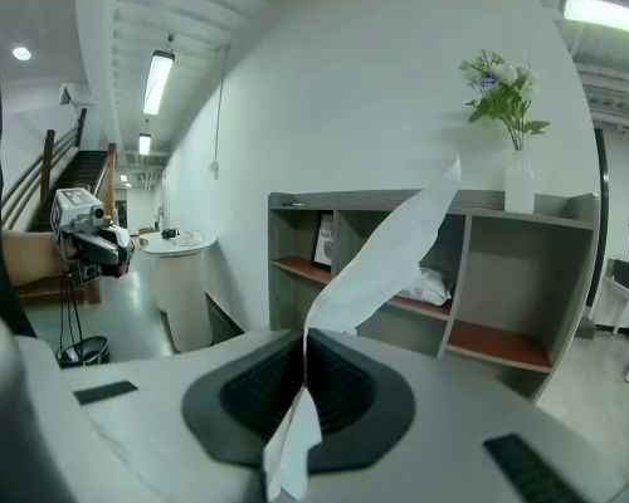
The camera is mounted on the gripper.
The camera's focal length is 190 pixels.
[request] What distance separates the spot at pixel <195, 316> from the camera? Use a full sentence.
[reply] The spot at pixel <195, 316> is at a depth of 1112 mm.
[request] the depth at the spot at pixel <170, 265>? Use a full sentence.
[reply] The camera depth at the spot at pixel <170, 265> is 940 mm.
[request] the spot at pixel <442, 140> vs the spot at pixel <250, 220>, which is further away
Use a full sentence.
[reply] Of the spot at pixel <442, 140> and the spot at pixel <250, 220>, the one sitting further away is the spot at pixel <250, 220>.
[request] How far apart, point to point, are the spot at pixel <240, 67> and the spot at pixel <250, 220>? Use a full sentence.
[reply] The distance of the spot at pixel <240, 67> from the spot at pixel <250, 220> is about 1200 mm.
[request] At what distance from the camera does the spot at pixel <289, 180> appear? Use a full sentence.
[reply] The distance from the camera to the spot at pixel <289, 180> comes out to 780 mm.
